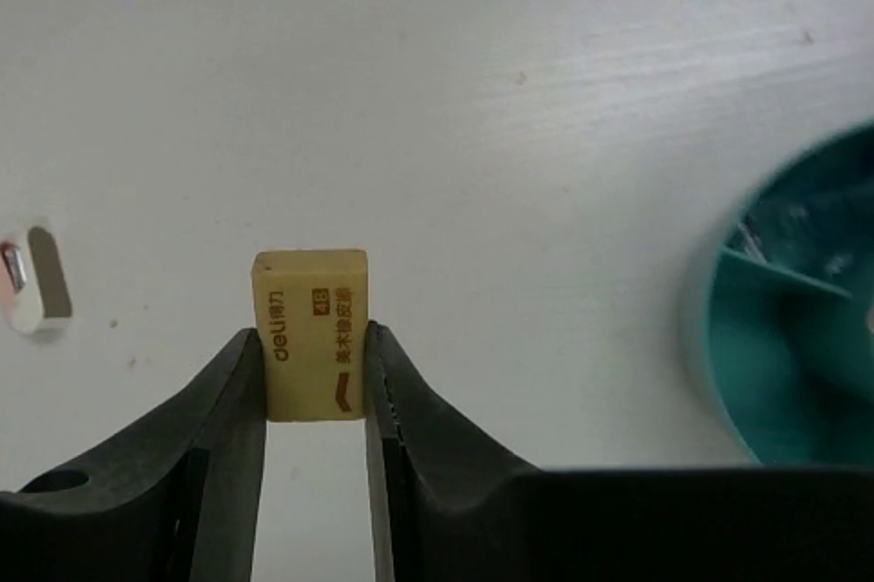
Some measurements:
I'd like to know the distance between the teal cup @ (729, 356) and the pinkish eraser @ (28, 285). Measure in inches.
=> 14.8 in
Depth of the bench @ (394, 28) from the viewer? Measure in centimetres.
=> 39.3 cm
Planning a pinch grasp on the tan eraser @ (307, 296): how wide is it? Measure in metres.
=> 0.020 m
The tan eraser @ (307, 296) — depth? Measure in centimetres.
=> 13.6 cm
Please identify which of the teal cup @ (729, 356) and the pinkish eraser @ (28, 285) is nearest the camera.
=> the teal cup
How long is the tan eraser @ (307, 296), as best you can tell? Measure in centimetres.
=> 3.5 cm
